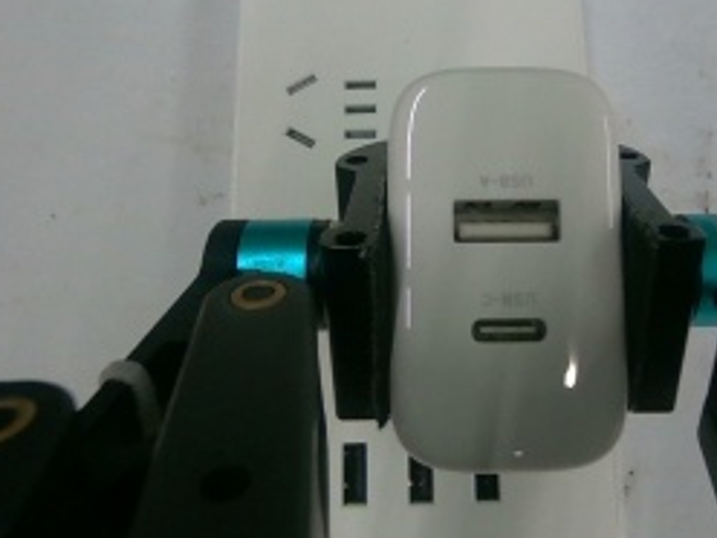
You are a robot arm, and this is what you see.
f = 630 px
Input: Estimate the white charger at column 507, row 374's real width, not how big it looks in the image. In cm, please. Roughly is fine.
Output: Somewhere near 3cm.
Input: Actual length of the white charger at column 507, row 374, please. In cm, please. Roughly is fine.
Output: 6cm end to end.
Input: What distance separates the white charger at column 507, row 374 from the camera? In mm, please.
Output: Somewhere near 93mm.
